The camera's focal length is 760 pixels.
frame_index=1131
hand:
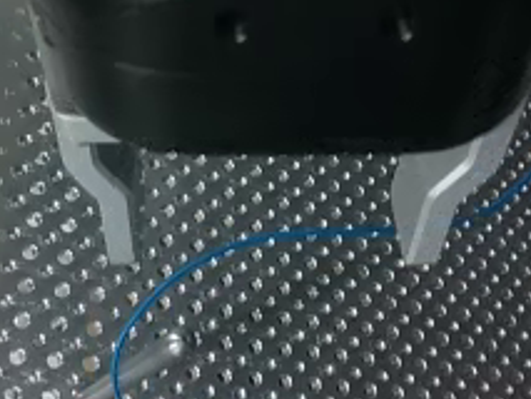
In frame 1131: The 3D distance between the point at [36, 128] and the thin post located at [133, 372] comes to 8.0 in.
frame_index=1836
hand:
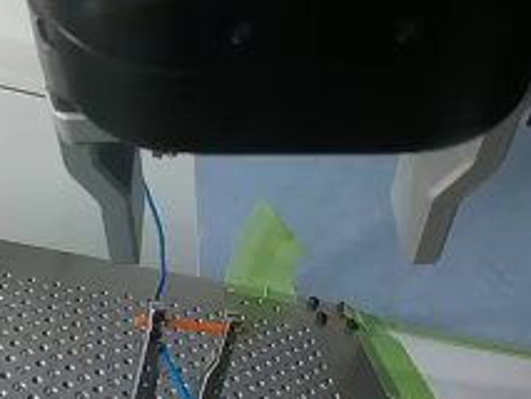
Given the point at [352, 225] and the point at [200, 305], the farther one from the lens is the point at [352, 225].
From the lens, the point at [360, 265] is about 35.2 in away.
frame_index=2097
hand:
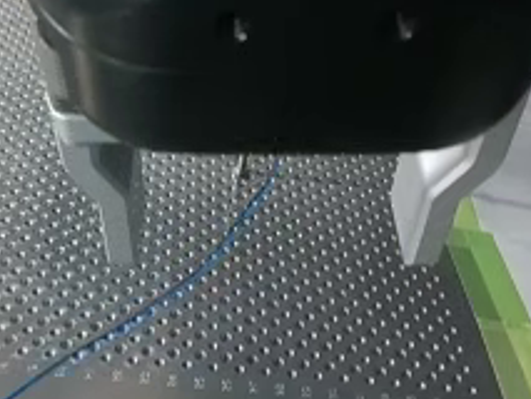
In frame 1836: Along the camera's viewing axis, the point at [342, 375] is 24.0 in out.
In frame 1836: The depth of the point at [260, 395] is 21.4 in.
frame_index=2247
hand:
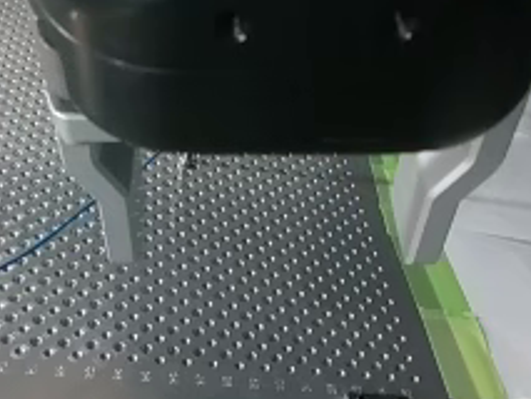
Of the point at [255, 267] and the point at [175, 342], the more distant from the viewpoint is the point at [255, 267].
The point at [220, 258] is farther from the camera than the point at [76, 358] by 4.6 in.
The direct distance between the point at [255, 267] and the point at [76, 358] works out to 7.1 in.
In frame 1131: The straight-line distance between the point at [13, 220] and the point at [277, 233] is 6.5 in.
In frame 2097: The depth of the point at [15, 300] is 22.5 in.
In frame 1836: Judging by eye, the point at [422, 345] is 28.0 in from the camera.
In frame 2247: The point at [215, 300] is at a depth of 23.9 in.
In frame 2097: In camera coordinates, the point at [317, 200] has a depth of 29.2 in.
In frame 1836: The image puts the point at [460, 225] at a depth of 39.0 in.
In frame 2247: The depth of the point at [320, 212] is 28.6 in.
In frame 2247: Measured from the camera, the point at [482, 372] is 24.3 in away.
